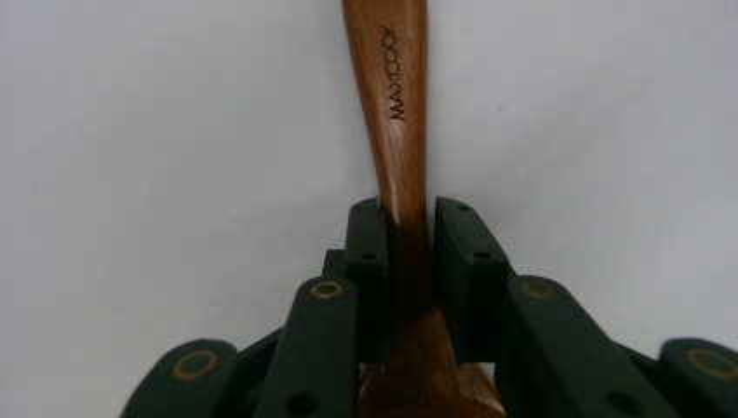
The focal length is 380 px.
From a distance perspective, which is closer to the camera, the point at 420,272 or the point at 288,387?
the point at 288,387

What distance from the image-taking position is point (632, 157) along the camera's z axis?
11.1cm

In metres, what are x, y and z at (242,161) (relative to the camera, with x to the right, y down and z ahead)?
(-0.037, -0.014, 0.111)

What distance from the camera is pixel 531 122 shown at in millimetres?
111

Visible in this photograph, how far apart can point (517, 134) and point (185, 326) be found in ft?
0.373

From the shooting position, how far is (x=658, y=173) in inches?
4.37

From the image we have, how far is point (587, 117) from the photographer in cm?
11.1

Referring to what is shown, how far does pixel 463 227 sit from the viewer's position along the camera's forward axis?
0.083 metres

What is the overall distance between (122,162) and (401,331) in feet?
0.309

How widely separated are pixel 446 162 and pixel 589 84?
0.048 m

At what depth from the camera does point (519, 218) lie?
11.2 cm

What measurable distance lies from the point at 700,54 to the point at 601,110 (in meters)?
0.033

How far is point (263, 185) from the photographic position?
0.364 feet

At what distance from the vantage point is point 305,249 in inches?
4.37

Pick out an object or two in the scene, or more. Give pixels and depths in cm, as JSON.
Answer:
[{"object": "spoon", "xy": [395, 105], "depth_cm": 8.7}]

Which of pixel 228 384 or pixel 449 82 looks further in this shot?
pixel 449 82

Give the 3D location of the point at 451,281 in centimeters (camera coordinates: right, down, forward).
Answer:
(1.9, 1.6, 8.3)
